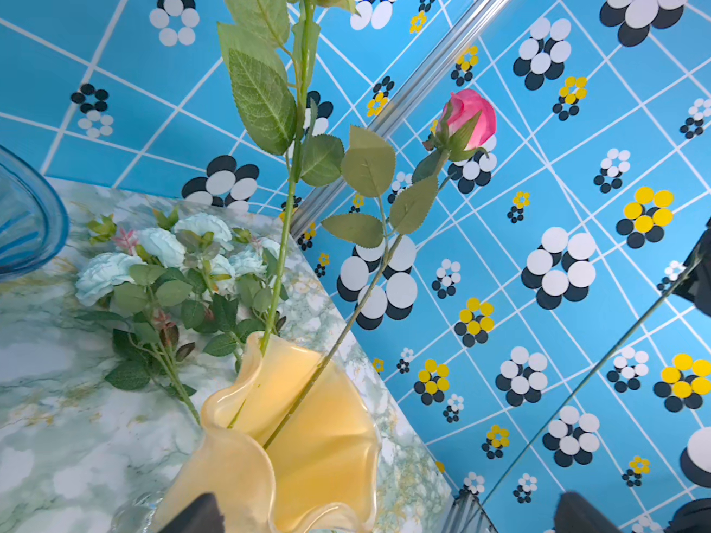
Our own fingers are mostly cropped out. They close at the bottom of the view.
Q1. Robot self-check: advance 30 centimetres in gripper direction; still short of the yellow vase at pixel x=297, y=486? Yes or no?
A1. no

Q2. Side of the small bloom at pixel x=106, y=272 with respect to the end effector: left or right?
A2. left

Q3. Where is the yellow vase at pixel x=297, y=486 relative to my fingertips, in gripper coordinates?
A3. 6.9 centimetres to the left / 17.2 centimetres down / 14.2 centimetres forward

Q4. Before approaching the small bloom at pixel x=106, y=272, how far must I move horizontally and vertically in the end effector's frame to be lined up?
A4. 31.1 centimetres to the left / 6.5 centimetres down

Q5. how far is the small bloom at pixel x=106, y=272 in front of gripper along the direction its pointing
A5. 31.9 centimetres

